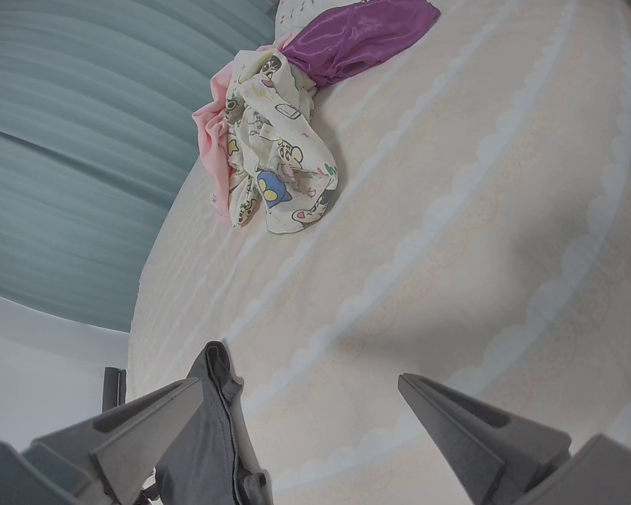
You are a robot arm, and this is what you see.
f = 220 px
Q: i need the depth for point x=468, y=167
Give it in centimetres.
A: 11.9 centimetres.
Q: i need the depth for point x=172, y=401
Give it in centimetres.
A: 5.7 centimetres.
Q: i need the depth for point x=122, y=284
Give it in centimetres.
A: 153.5 centimetres.
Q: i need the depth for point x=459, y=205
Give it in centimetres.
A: 11.7 centimetres.
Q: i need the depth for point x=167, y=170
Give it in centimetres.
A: 123.1 centimetres.
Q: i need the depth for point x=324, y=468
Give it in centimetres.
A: 10.3 centimetres.
